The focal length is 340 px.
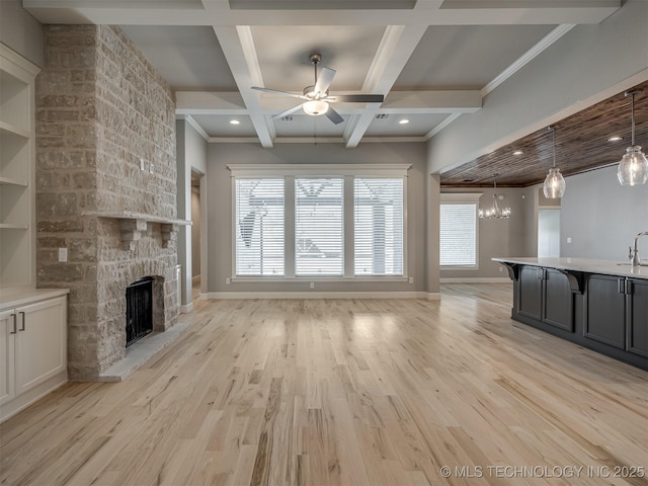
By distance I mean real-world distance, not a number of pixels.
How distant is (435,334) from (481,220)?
6335mm

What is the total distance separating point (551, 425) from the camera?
7.75 feet

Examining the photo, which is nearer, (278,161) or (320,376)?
(320,376)

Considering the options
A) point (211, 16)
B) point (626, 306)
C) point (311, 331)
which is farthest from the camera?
point (311, 331)

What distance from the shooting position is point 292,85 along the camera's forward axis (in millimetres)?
4785

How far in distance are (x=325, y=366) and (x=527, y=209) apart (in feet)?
29.3

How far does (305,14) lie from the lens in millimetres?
2945

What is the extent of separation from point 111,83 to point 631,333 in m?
5.81

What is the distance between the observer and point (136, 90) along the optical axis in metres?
3.83

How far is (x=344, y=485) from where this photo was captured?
178 centimetres

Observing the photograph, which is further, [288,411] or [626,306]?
[626,306]

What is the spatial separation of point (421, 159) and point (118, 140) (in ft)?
18.8

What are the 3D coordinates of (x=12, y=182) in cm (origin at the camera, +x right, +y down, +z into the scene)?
(-258, -50, 281)

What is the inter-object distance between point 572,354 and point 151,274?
16.5ft

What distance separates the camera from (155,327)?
4555 mm

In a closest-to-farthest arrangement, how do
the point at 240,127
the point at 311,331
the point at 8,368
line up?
the point at 8,368
the point at 311,331
the point at 240,127

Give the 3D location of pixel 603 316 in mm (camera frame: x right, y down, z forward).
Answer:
(3146, 825, 3812)

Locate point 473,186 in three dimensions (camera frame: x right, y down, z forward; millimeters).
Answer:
(4316, -1624, 9805)

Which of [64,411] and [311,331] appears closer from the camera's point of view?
[64,411]

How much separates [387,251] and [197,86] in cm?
470

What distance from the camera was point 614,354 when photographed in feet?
12.1

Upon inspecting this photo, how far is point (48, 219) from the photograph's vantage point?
121 inches

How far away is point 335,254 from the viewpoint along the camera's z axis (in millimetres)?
7297
